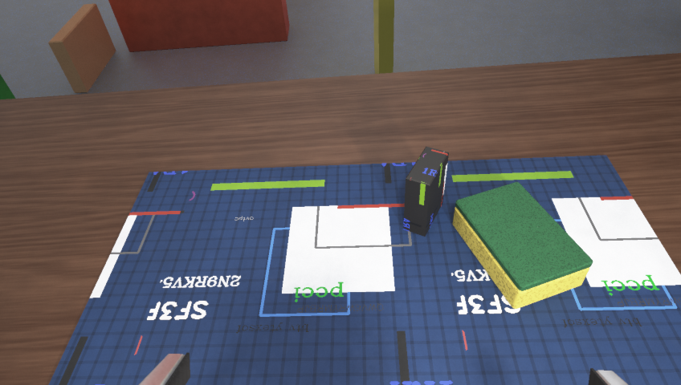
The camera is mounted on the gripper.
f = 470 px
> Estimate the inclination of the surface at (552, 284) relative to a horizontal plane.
About 88 deg
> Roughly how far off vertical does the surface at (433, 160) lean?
About 90 deg
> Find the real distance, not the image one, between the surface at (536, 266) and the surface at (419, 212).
About 9.0 centimeters
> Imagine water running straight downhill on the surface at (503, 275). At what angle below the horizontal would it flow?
About 89 deg
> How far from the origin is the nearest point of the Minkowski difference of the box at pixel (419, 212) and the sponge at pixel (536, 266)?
About 1.5 centimeters
